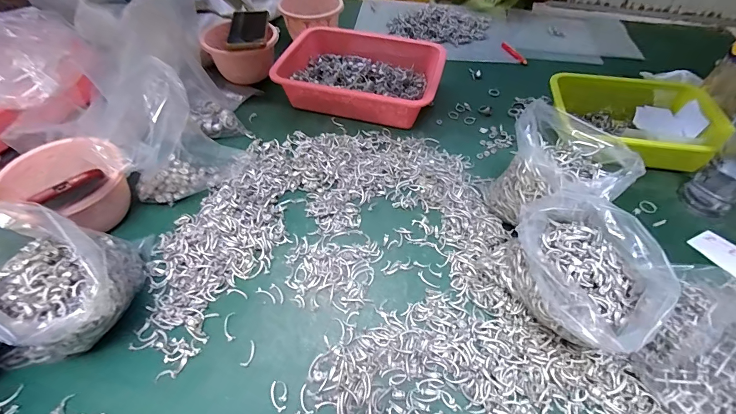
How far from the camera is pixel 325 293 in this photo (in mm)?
461

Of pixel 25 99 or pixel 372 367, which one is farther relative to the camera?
pixel 25 99

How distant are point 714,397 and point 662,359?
0.05 m

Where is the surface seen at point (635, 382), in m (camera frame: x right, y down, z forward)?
(0.287, 0.188, 0.391)

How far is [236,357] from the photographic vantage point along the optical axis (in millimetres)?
409

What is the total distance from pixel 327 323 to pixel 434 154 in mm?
341

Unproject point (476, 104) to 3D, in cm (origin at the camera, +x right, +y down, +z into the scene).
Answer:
(21.8, -20.5, 73.1)

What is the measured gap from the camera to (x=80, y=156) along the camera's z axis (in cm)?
48.3

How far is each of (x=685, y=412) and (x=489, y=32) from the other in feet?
2.75

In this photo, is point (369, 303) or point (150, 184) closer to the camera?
point (369, 303)

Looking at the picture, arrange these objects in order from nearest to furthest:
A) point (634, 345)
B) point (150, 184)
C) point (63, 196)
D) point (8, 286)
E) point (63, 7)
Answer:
point (634, 345) < point (8, 286) < point (63, 196) < point (150, 184) < point (63, 7)

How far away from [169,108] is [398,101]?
0.37m

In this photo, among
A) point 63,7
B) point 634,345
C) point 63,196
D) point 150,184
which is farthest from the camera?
point 63,7

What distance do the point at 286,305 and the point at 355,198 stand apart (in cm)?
19.5

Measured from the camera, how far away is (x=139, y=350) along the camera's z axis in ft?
1.35

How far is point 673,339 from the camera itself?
38.9 centimetres

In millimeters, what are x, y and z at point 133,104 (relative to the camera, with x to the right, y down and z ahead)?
(-321, -141, 500)

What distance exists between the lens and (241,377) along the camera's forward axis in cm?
39.5

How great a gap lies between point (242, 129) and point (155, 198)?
19.2 centimetres

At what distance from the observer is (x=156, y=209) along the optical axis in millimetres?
554

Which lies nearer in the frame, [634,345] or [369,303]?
[634,345]

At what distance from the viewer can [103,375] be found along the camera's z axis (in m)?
0.40

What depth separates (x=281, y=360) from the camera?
1.345 ft
